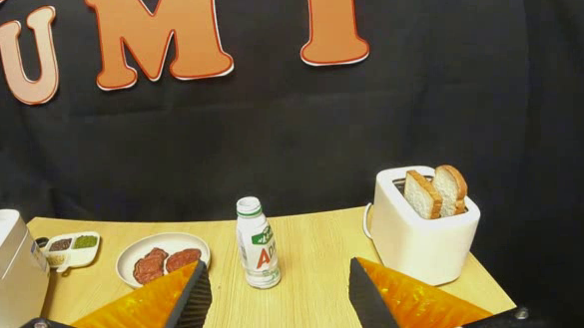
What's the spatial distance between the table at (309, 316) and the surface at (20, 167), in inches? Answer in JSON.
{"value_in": 37.0}
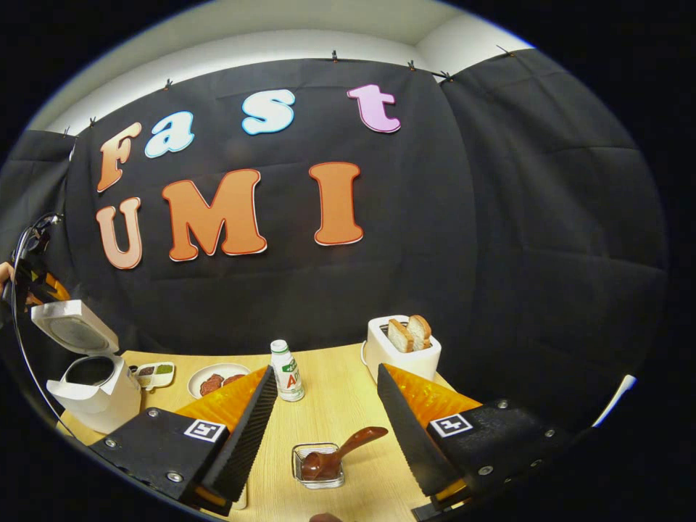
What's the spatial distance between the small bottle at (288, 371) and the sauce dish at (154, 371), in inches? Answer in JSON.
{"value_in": 20.6}
